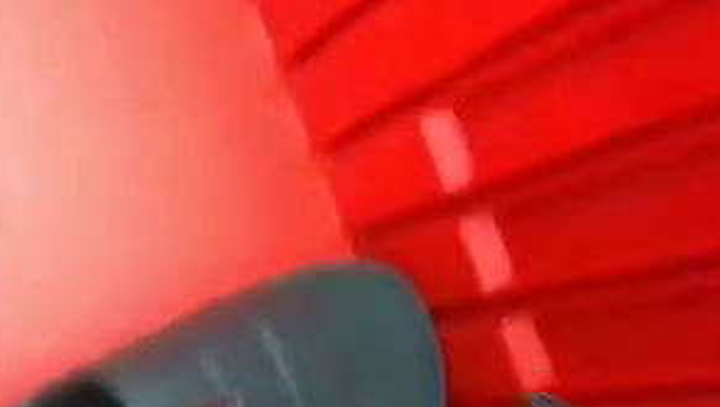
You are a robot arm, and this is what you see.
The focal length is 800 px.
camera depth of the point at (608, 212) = 8.1 inches.
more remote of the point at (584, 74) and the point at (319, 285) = The point at (319, 285).
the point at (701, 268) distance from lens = 7.5 inches.
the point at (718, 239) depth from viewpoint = 7.3 inches.
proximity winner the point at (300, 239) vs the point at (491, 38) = The point at (491, 38).
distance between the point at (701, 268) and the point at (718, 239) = 0.3 inches.
